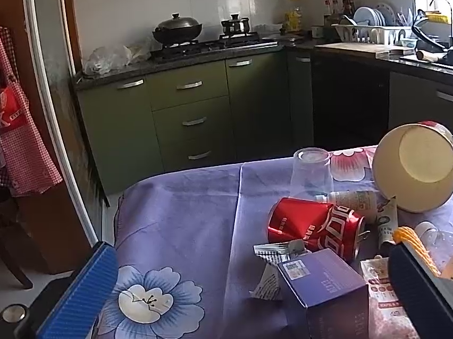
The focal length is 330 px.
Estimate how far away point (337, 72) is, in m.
1.54
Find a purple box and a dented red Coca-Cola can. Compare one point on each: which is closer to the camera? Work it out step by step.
Purple box: at (324, 294), depth ~ 22.4 cm
Dented red Coca-Cola can: at (324, 225), depth ~ 36.5 cm
Compare the depths: 22.4 < 36.5
Closer: purple box
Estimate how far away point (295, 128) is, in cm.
209.8
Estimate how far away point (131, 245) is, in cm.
42.3
